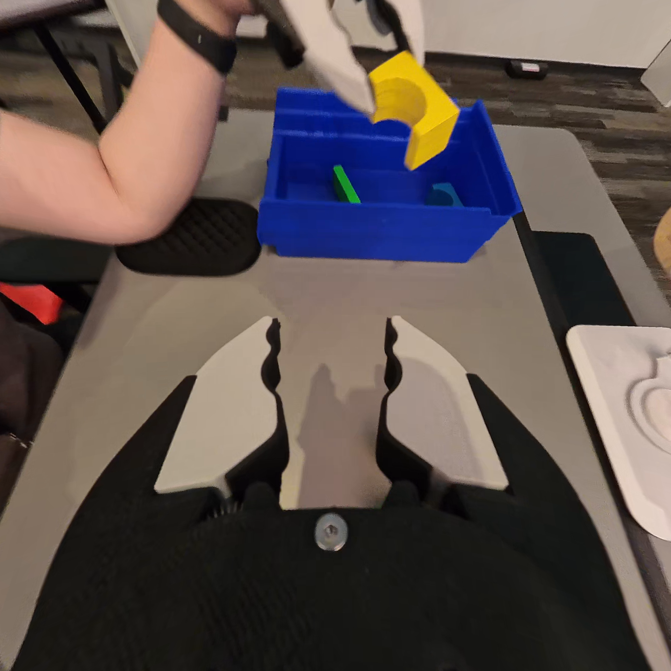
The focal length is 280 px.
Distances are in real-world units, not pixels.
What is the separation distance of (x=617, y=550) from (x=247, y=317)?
0.44 metres

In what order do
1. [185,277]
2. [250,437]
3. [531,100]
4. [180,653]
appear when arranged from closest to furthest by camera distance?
[180,653], [250,437], [185,277], [531,100]

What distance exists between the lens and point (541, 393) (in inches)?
12.79

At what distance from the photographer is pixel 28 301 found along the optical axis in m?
1.03

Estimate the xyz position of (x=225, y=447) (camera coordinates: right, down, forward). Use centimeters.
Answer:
(-2.7, 2.7, 6.9)

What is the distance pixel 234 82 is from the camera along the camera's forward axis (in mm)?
1868

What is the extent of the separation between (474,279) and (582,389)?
0.18 meters

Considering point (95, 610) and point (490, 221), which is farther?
point (490, 221)

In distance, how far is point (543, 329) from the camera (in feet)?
1.18

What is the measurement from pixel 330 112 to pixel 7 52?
3.01 metres

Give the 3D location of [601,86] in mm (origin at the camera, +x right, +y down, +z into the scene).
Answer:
(2055, -1923, 2171)

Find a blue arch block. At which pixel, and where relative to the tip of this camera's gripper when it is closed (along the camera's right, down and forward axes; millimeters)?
(445, 194), offset (162, -200, 268)

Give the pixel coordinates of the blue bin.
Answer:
[381, 229]

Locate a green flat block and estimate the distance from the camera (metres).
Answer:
(346, 188), 0.405 metres

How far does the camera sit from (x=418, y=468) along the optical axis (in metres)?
0.07

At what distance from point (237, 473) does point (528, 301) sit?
0.43m

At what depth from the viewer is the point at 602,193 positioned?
1.567ft

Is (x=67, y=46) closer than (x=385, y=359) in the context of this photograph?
No

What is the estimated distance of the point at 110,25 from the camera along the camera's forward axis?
1958 millimetres

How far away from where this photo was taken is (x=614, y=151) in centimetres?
180.4

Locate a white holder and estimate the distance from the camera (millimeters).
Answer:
(624,406), 319 millimeters
